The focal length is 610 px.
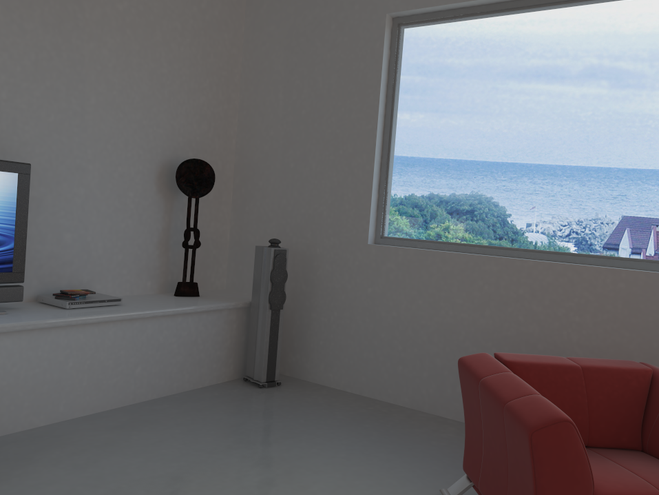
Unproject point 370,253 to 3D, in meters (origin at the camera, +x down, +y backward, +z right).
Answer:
(0.05, -4.82, 0.33)

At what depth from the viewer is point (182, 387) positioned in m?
4.55

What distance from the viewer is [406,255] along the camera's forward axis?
4.64 metres

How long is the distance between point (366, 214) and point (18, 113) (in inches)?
101

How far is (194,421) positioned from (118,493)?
3.52 feet

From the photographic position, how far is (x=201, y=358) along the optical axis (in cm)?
469

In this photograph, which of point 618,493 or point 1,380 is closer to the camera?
point 618,493

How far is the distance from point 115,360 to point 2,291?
81 centimetres

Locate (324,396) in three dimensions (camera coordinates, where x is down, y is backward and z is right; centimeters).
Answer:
(115, -475, -4)

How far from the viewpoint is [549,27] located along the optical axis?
419 cm

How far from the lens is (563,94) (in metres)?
4.13

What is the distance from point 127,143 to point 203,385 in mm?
1948

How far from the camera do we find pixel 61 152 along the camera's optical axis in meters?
4.23

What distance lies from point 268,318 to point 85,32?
2483 millimetres

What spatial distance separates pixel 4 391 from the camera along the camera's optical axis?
3.43 metres

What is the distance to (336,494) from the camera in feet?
9.99

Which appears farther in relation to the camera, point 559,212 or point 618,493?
point 559,212

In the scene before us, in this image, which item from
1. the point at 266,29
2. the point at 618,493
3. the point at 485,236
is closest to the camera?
the point at 618,493

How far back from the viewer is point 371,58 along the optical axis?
4.83 m

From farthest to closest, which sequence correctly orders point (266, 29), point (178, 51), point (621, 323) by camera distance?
point (266, 29)
point (178, 51)
point (621, 323)

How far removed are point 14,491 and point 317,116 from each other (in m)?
3.49

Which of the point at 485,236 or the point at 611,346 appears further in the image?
the point at 485,236

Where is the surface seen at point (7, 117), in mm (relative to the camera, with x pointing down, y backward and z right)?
(-834, -3898, -2070)
